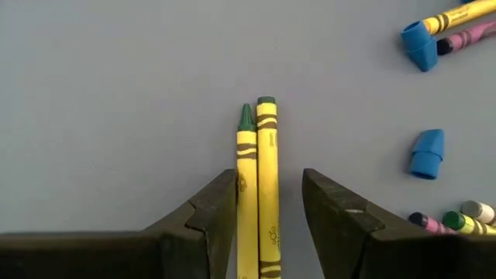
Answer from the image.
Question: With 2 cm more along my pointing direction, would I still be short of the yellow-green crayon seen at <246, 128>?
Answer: no

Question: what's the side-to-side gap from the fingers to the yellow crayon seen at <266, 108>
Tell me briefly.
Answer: Estimate: 0.2 cm left.

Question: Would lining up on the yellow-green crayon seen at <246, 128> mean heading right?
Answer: no

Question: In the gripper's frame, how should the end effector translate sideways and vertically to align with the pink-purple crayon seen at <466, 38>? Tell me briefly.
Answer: You'd move 9.9 cm right and 5.8 cm up.

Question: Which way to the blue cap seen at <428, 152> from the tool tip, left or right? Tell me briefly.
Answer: right

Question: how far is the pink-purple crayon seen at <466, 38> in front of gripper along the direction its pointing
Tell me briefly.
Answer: 4.0 cm in the pointing direction.

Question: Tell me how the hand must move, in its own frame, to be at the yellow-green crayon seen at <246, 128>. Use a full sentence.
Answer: The gripper should go 1.1 cm left, 2.1 cm up and 0.9 cm forward.

